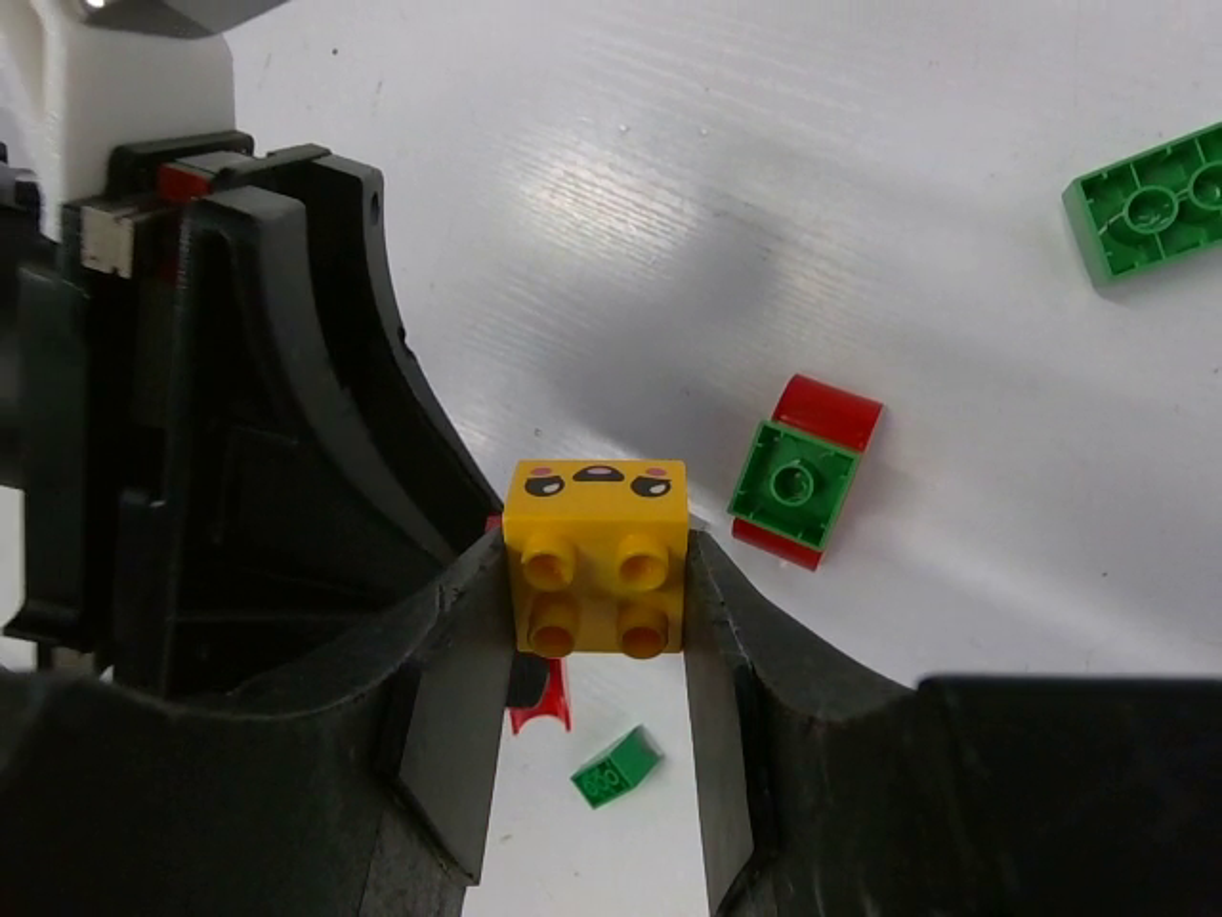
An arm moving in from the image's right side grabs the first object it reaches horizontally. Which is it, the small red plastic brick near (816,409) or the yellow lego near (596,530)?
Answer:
the small red plastic brick
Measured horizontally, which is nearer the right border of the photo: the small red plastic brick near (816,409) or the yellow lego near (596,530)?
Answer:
the small red plastic brick
